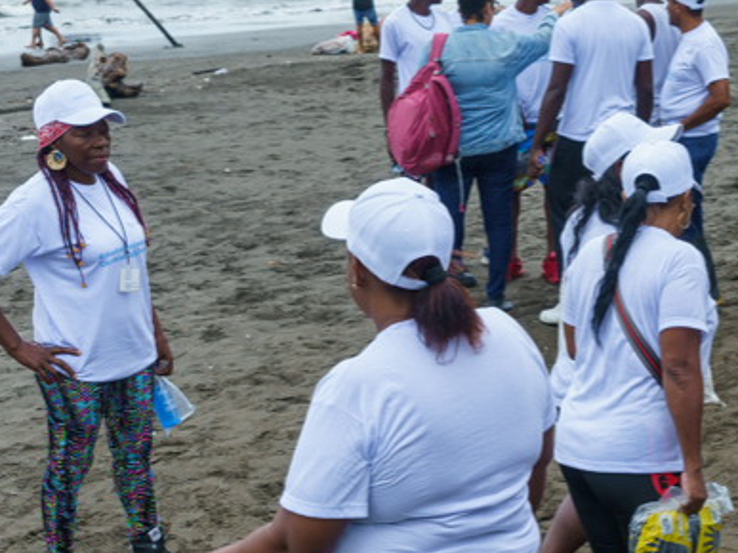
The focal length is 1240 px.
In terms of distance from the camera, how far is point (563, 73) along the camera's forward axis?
6.83m

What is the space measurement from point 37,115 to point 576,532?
8.05 feet

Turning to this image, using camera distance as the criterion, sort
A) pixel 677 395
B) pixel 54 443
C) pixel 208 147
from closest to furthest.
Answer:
pixel 677 395 < pixel 54 443 < pixel 208 147

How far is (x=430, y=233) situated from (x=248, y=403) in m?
4.34

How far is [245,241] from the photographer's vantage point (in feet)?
33.6

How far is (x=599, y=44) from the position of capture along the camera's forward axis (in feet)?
22.1

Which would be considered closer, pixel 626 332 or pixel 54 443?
pixel 626 332

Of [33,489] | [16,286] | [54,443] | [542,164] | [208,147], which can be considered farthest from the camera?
[208,147]

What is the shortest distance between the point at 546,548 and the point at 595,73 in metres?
3.47

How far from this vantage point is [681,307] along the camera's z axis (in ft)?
11.1

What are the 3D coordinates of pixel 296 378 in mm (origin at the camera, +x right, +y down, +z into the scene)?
(-393, 578, 7245)

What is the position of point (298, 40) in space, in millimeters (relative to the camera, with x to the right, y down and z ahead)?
(-1401, -4883, 26199)

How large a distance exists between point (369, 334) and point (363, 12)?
16.5 meters

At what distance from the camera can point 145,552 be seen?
17.2 ft

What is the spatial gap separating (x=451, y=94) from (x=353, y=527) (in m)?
4.51

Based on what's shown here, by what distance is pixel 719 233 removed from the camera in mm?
9071

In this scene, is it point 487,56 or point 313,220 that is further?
point 313,220

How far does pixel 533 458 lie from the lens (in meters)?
2.85

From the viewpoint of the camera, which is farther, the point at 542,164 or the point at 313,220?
the point at 313,220

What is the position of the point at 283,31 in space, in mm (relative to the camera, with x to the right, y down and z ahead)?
(-1872, -5555, 28700)

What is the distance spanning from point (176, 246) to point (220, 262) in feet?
2.16

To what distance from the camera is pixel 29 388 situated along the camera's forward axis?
7613 mm

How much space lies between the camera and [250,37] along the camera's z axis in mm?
27641
